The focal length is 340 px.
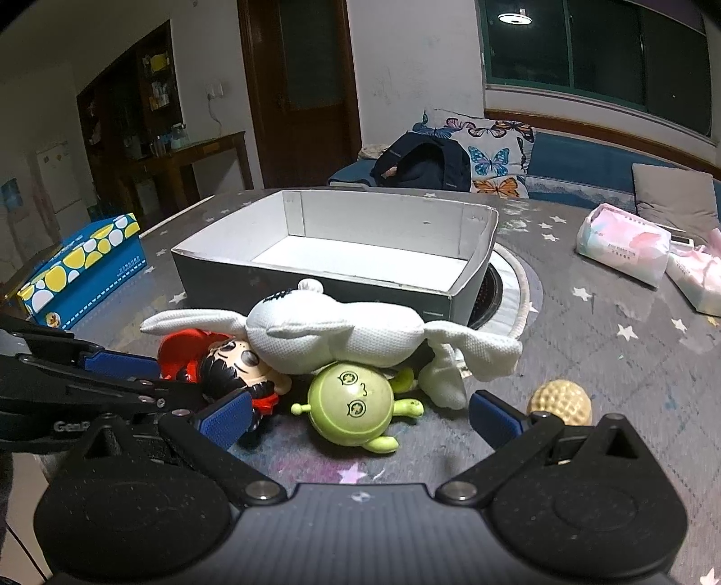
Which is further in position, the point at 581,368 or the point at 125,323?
the point at 125,323

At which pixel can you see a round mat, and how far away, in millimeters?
(510,292), 309 millimeters

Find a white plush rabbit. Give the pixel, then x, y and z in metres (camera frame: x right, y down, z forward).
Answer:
[341, 333], at (-0.009, 0.011, 0.169)

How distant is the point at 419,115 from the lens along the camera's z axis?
1765mm

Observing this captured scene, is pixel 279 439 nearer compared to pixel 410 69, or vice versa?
pixel 279 439

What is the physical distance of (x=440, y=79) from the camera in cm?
159.0

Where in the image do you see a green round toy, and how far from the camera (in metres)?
[351,400], 0.164 metres

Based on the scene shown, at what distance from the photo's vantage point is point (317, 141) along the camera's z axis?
228.9cm

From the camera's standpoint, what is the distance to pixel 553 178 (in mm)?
1506

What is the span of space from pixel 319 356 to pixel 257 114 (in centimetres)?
254.6

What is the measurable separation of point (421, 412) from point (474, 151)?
1570mm

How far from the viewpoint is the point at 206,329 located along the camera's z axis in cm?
19.0

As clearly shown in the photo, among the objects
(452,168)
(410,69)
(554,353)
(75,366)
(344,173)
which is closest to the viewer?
(75,366)

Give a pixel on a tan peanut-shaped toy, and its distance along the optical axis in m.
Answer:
[560, 400], 0.146 m

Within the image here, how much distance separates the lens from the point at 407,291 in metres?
0.197

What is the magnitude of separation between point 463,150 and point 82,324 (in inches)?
53.03

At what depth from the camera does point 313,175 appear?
246.5 cm

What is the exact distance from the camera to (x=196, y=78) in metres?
2.052

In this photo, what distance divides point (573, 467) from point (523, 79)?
2.750 metres

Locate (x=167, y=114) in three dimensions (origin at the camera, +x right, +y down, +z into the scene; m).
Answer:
(-1.862, -1.912, 2.435)

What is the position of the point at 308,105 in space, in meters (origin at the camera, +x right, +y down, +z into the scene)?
(-0.383, -1.543, 2.147)
